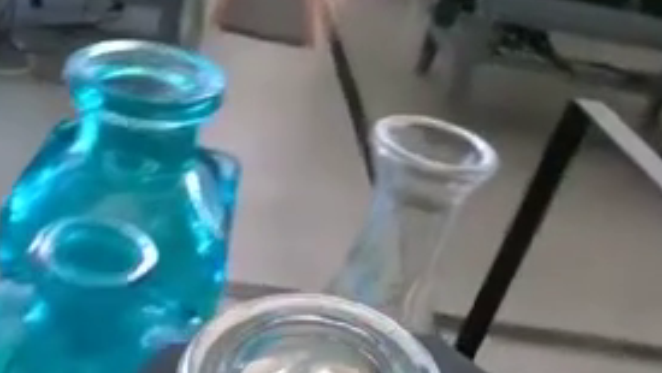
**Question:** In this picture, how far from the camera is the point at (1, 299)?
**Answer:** 0.18 metres

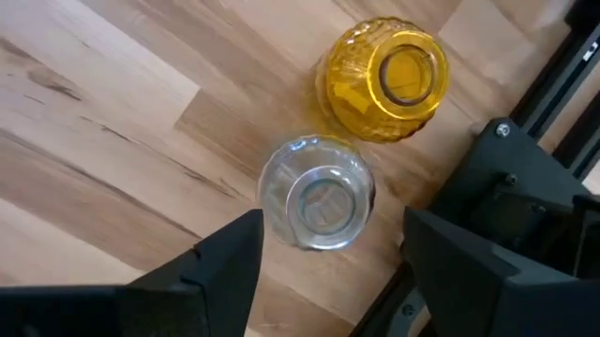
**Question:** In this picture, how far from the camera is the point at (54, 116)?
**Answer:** 0.19 metres

